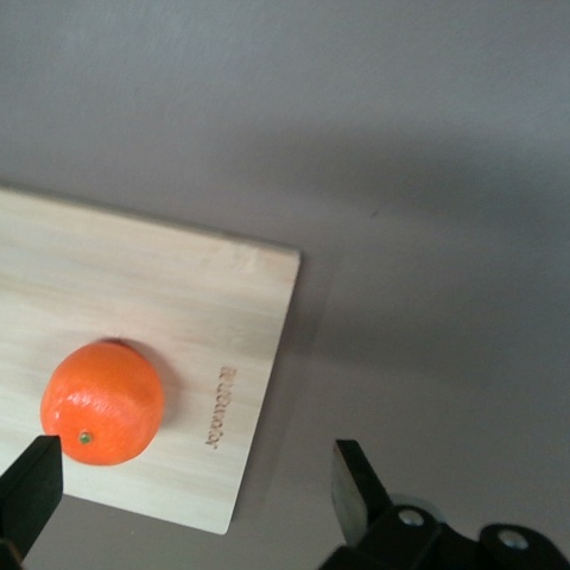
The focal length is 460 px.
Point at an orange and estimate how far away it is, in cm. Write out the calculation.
Position in the image: (102, 403)
Edge pixels: (62, 363), (145, 446)
Apparent span = √((145 - 62)² + (446 - 363)²) = 117 px
Physical span ≈ 7.2 cm
Depth = focal length · physical span / apparent span = 460 · 7.2 / 117 = 28.3 cm
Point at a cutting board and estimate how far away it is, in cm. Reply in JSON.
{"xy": [18, 278], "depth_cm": 29.7}
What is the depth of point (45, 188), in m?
0.283
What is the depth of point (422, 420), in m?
0.313
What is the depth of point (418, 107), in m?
0.241
